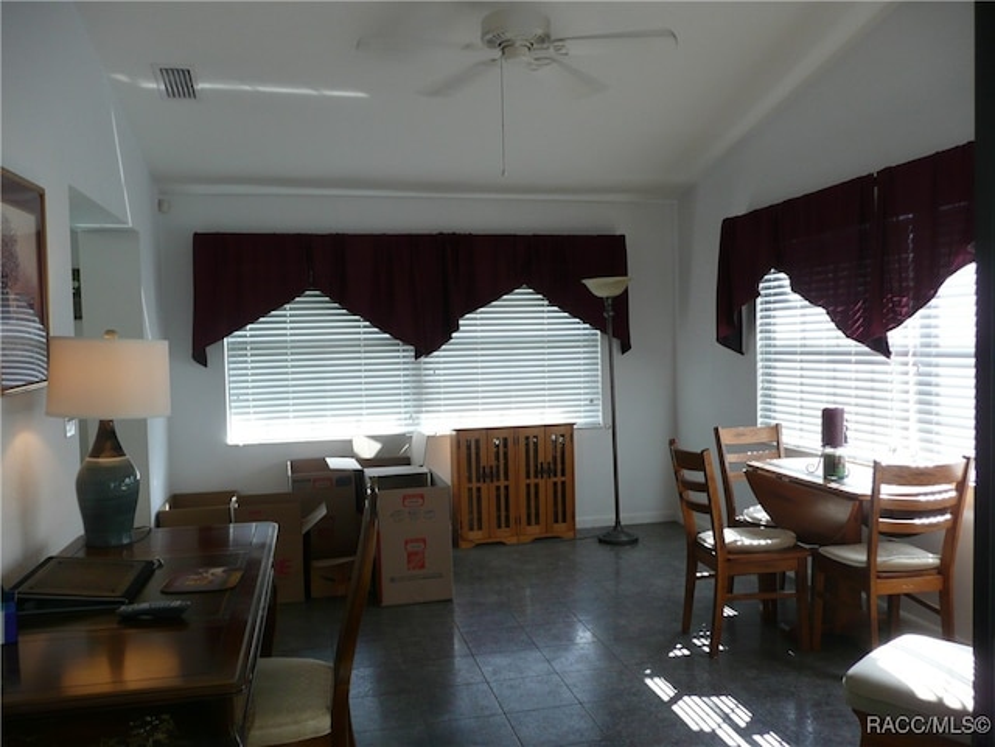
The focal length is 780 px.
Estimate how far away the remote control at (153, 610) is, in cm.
186.3
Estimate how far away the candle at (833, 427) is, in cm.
366.2
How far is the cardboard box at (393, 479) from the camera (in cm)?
454.7
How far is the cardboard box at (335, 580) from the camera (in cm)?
434.8
